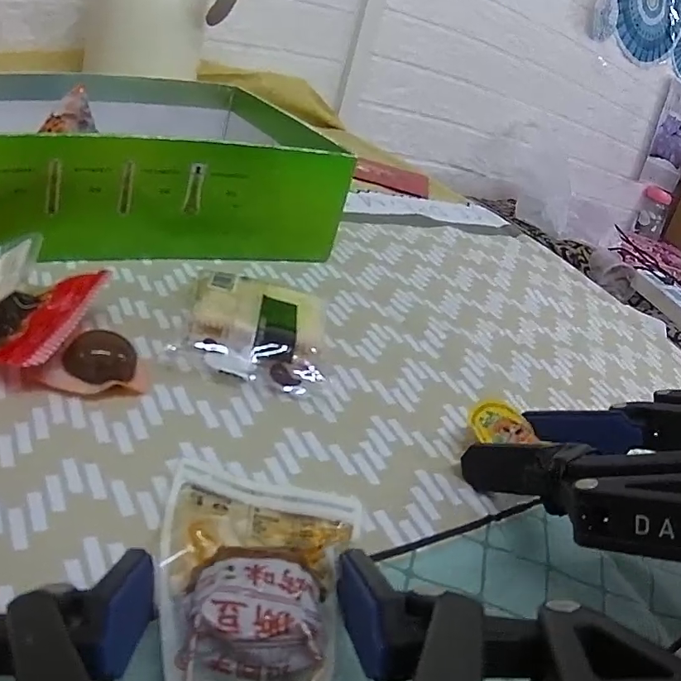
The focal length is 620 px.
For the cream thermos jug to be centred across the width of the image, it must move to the right.
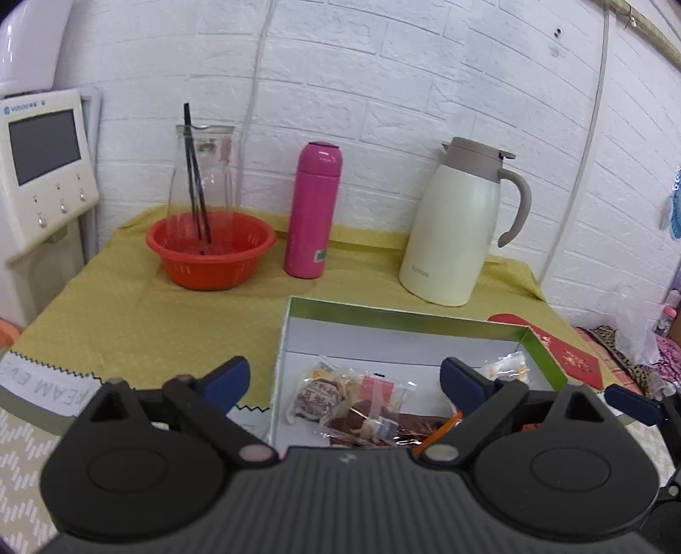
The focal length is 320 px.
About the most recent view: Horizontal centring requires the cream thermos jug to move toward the left.
